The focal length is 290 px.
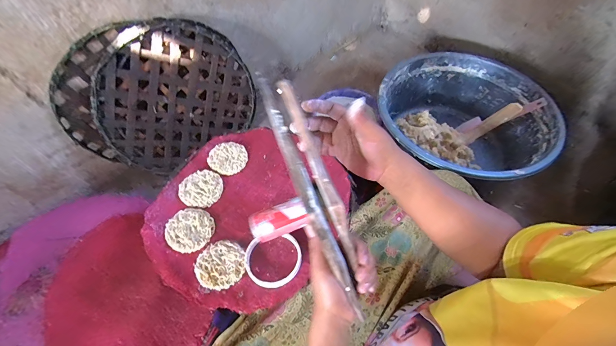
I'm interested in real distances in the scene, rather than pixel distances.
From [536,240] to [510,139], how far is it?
564mm

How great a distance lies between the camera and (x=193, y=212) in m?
0.50

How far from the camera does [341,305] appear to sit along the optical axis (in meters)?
0.33

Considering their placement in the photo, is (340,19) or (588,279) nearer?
(588,279)

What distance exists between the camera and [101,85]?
575 millimetres

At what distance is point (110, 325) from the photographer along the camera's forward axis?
56.6 centimetres

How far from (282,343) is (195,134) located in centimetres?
53.5

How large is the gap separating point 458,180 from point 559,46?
1.931ft

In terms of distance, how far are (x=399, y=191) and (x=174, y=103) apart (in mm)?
565

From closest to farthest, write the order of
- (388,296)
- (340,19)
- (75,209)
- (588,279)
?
(588,279), (388,296), (75,209), (340,19)

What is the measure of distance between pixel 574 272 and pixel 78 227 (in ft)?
2.87

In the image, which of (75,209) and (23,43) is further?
(75,209)

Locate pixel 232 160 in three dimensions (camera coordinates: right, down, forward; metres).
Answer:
(-0.147, -0.024, 0.556)

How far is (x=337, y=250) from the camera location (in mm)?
321

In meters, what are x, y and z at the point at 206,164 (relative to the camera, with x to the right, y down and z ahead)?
(-0.195, -0.017, 0.549)

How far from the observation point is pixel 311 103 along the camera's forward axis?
14.11 inches

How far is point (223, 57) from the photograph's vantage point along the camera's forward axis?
698 millimetres

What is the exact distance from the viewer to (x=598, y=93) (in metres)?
0.75

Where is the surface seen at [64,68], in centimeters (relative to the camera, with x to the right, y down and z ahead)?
(-46.4, -19.9, 54.6)

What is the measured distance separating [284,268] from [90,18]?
0.57 m

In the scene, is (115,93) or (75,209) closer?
(115,93)

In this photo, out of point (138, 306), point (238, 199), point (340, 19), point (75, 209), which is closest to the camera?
point (238, 199)

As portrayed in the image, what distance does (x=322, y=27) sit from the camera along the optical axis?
993 mm
